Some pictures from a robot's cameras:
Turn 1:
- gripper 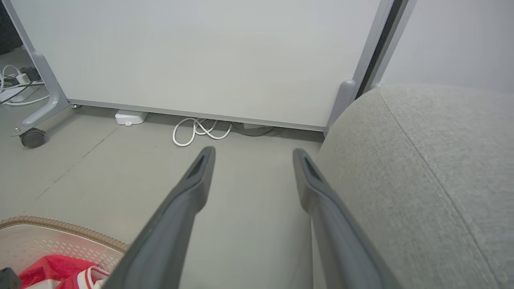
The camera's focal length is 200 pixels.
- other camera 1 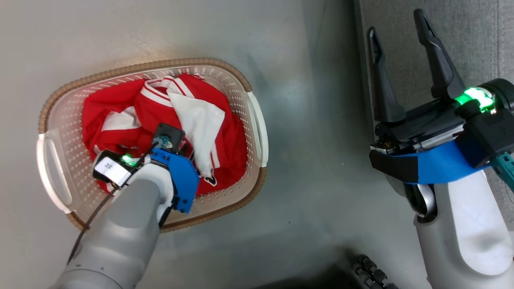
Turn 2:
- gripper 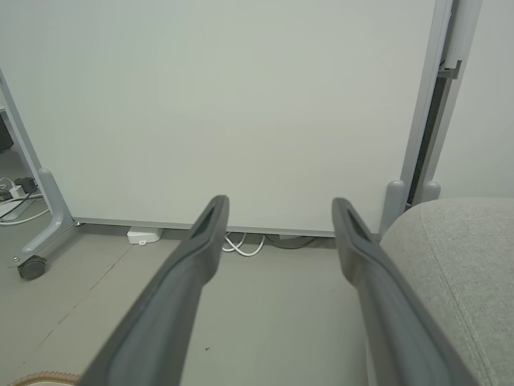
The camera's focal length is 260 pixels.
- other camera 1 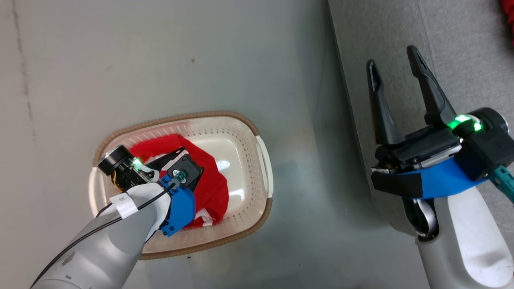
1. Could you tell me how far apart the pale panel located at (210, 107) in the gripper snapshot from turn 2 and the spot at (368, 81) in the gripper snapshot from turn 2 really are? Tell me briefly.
roughly 34.4 cm
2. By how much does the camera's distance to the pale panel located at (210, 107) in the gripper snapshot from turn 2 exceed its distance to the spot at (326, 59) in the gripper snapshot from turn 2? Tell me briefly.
Something like 9.8 cm.
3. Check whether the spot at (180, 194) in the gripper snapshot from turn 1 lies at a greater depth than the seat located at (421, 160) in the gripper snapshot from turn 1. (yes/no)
no
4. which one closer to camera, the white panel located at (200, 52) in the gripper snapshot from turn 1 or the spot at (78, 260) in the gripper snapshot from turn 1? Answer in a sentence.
The closer one is the spot at (78, 260) in the gripper snapshot from turn 1.
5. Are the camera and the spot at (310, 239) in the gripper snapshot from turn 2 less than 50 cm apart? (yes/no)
no
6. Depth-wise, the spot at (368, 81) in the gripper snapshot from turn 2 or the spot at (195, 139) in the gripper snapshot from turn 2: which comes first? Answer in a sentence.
The spot at (368, 81) in the gripper snapshot from turn 2 is closer to the camera.
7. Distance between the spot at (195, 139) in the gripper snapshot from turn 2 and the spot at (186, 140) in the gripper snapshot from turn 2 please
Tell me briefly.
About 2.5 cm apart.
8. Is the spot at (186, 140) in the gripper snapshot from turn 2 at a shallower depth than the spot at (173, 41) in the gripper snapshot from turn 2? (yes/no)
no
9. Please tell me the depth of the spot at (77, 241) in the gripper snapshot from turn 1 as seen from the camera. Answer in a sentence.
That's 28.3 cm.
